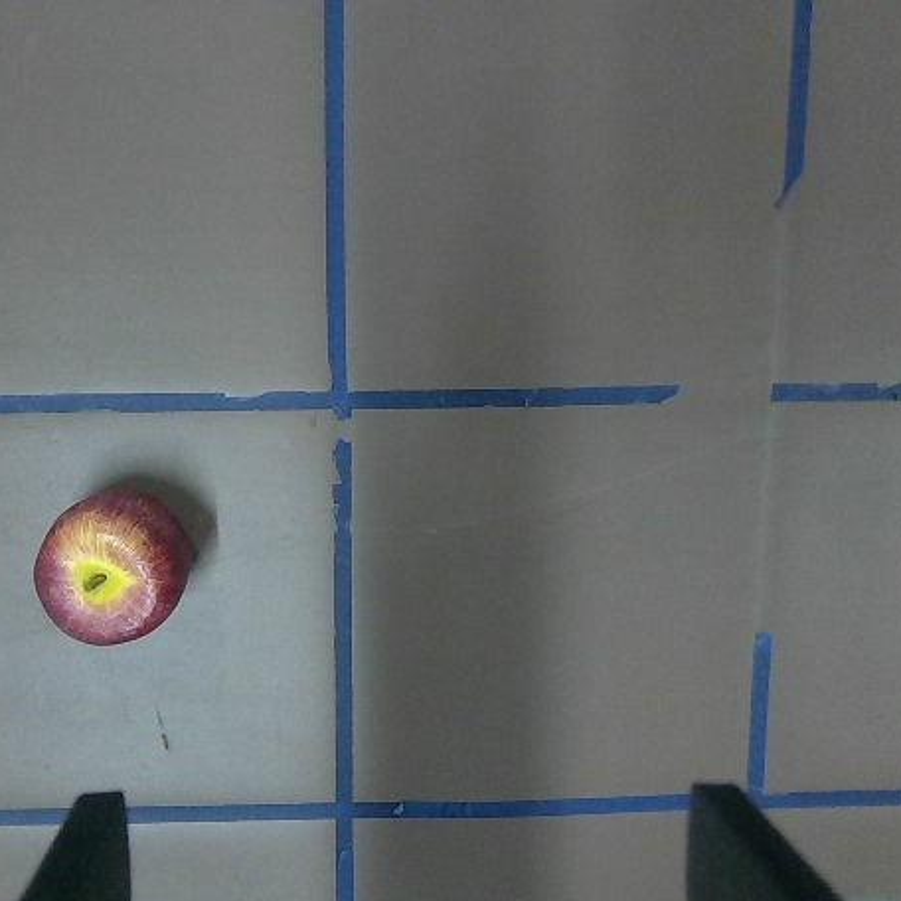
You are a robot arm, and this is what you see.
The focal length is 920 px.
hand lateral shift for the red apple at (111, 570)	4.8 in left
